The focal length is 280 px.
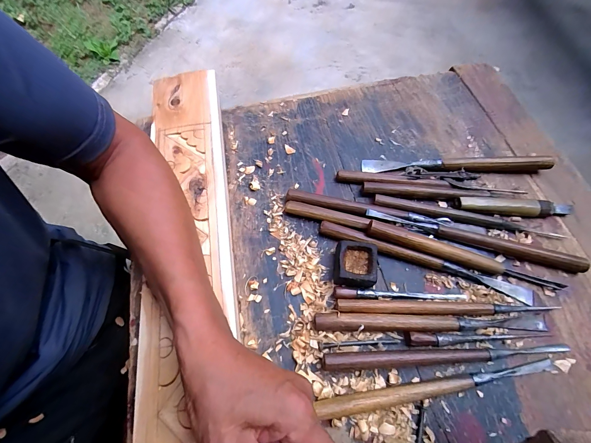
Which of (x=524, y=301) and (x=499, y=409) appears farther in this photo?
(x=524, y=301)

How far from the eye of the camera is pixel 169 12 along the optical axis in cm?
138.0

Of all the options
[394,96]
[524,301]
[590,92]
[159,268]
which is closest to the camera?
[159,268]

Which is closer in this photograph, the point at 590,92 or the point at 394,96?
the point at 394,96

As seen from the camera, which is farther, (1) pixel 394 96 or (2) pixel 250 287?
(1) pixel 394 96

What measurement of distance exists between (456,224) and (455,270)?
62 mm

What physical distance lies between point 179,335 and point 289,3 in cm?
184.4

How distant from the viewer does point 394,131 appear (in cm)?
43.2

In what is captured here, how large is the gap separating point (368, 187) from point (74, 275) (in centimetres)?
43.7

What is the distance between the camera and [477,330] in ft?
0.998

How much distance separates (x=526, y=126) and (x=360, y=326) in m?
0.402

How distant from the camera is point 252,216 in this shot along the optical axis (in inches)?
14.74

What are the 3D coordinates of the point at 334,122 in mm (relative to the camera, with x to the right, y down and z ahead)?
(63, -158, 451)

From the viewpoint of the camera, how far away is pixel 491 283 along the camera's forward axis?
0.326 m

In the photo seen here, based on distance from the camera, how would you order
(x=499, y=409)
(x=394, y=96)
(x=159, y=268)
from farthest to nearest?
(x=394, y=96)
(x=499, y=409)
(x=159, y=268)

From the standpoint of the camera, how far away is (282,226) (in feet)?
1.202

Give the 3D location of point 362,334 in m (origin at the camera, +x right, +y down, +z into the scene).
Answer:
(0.073, 0.122, 0.304)

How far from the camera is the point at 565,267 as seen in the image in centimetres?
33.0

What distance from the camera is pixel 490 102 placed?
0.448 meters

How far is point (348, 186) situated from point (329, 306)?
16.7cm

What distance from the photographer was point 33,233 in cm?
29.2

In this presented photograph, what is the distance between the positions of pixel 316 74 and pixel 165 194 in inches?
45.61

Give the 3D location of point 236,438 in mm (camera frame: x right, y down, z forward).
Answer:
(-39, 144, 188)
